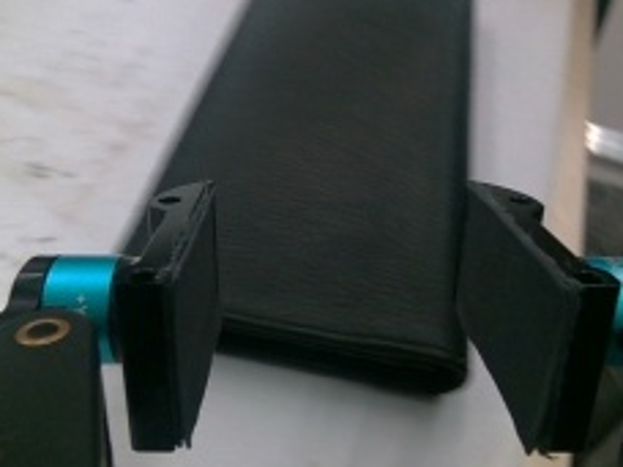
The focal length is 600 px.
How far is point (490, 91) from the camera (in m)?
0.24
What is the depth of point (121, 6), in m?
0.27
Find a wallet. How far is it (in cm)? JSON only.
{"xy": [323, 137], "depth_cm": 19.9}
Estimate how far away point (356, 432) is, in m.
0.15
